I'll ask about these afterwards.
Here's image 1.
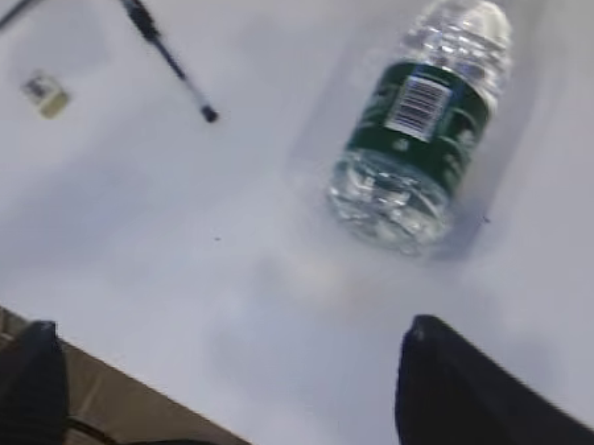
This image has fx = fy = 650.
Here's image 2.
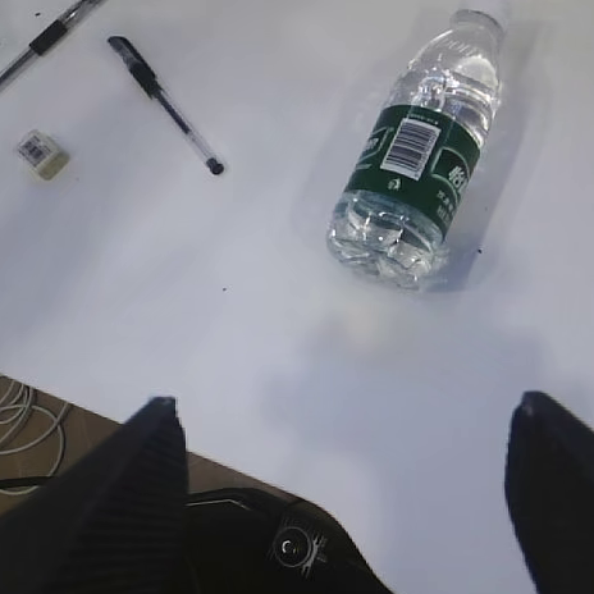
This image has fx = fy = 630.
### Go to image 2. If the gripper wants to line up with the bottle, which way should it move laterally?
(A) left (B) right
B

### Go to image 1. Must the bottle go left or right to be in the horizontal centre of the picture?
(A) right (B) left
B

